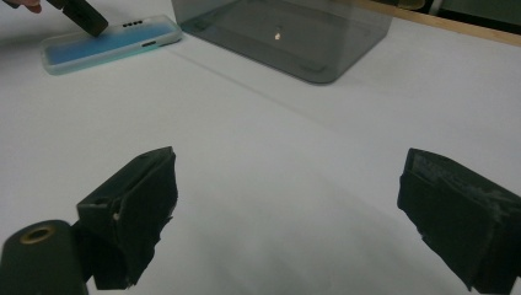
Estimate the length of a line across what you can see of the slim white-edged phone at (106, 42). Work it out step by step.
Physical span ≈ 15.1 cm
Edge pixels: (42, 59), (176, 25)
Span in pixels = √((176 - 42)² + (59 - 25)²) = 138 px
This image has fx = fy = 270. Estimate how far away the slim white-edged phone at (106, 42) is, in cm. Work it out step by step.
Distance from the camera = focal length · physical span / span in pixels = 270 · 15.1 / 138 = 29.5 cm
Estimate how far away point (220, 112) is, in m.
0.23
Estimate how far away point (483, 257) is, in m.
0.06
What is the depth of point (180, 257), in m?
0.15
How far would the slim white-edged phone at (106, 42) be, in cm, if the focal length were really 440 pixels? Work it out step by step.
Distance from the camera = focal length · physical span / span in pixels = 440 · 15.1 / 138 = 48.1 cm
